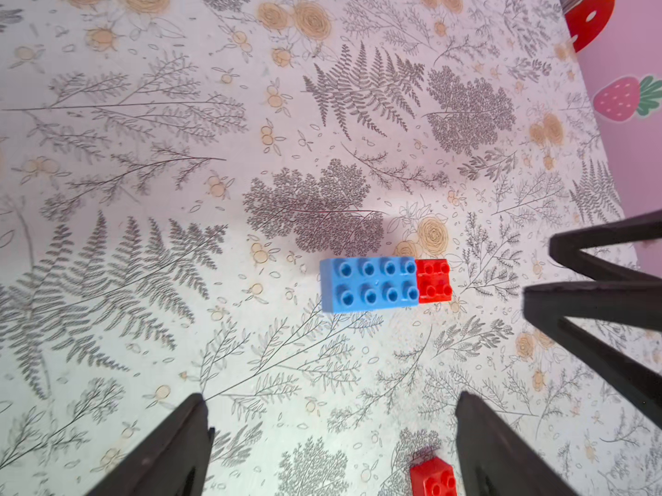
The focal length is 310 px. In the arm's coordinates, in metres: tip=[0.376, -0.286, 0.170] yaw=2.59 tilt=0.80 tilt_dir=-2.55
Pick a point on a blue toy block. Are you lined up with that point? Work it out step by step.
Blue toy block: at (386, 285)
Where the gripper would land, going straight down: (255, 348)
Error right in the picture ≈ 0.069 m
Error up in the picture ≈ 0.041 m
Picture right, in the arm's axes = (cos(yaw), sin(yaw)) = (cos(2.59), sin(2.59)) = (-0.852, 0.524)
Picture up, in the arm's axes = (-sin(yaw), cos(yaw)) = (-0.524, -0.852)
Move = error right · picture right + error up · picture up = 0.069 · (-0.852, 0.524) + 0.041 · (-0.524, -0.852) = (-0.080, 0.001) m
Goal = tip + move = (0.376, -0.286) + (-0.080, 0.001) = (0.296, -0.285) m
Distance to move = √((-0.080)² + 0.001²) = 0.080 m
Lined up (within 0.02 m)? 0.080 ≥ 0.02, so no
